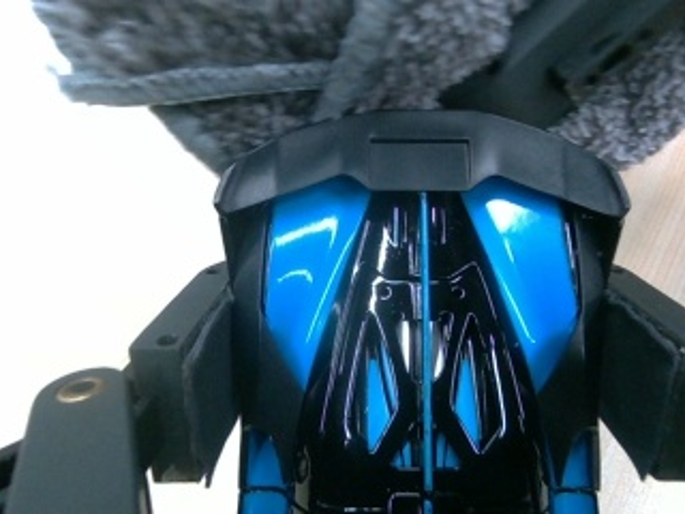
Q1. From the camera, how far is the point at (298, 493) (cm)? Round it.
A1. Approximately 7 cm.

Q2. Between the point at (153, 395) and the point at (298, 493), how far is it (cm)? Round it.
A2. Approximately 3 cm.

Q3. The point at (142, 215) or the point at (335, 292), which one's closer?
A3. The point at (335, 292).

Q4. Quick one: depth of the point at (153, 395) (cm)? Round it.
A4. Approximately 6 cm.

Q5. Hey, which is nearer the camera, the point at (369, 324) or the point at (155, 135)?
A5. The point at (369, 324).

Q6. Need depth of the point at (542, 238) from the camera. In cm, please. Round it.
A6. Approximately 7 cm.

